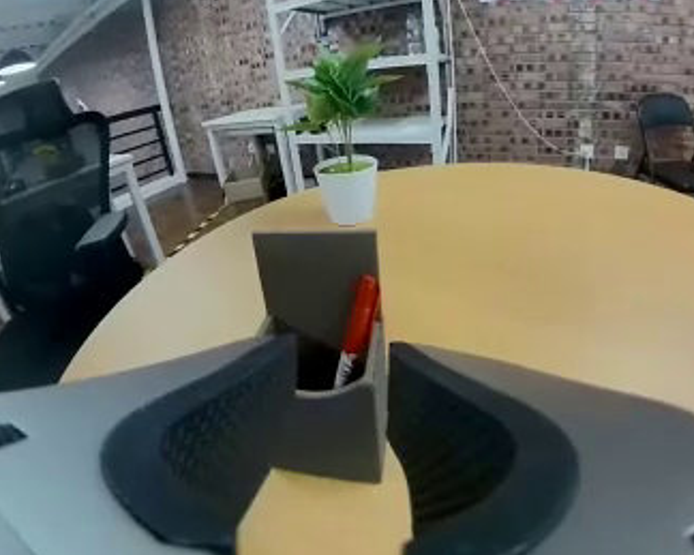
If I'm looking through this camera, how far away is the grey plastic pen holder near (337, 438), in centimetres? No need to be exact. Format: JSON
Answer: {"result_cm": 20}
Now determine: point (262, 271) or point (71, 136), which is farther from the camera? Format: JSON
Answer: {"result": "point (71, 136)"}
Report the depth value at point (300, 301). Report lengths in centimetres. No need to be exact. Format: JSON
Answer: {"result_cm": 22}
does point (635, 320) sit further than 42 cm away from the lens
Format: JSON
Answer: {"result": false}
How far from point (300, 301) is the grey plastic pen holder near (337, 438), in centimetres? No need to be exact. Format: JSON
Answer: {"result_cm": 9}
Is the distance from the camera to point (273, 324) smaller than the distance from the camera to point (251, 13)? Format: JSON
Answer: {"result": true}
